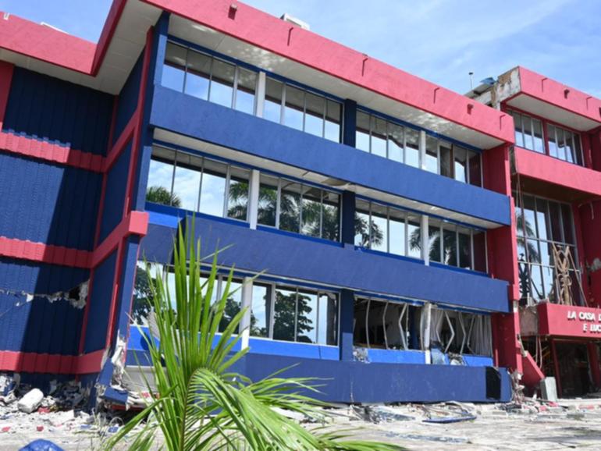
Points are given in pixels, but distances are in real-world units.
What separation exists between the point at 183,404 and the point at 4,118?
1691 cm

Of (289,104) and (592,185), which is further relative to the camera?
(592,185)

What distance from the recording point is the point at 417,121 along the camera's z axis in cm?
2080

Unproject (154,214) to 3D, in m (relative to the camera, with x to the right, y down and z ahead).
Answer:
(-4.00, -0.29, 15.04)

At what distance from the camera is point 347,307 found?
17641 millimetres

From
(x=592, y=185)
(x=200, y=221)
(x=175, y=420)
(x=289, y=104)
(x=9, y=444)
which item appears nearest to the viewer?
(x=175, y=420)

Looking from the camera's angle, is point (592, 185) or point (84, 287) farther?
point (592, 185)

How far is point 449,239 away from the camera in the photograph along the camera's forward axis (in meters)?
21.8

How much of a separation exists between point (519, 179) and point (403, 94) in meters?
7.14

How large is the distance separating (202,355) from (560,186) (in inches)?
963

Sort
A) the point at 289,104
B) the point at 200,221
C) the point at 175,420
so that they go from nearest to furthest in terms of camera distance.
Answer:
the point at 175,420
the point at 200,221
the point at 289,104

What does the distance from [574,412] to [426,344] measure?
5069mm

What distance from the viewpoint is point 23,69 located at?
17.1 meters

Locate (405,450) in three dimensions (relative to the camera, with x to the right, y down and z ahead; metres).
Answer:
(0.36, 0.78, 1.89)

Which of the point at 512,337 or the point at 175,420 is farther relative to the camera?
the point at 512,337

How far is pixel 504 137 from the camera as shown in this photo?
22.0m

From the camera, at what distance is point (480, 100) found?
24.7m

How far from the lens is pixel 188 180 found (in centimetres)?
1589

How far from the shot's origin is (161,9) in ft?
48.9

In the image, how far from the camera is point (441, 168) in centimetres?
2202

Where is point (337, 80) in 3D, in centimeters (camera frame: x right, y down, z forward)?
(123, -481, 1819)

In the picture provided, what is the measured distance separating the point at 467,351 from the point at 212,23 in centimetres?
1499

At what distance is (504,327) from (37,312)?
16341 mm
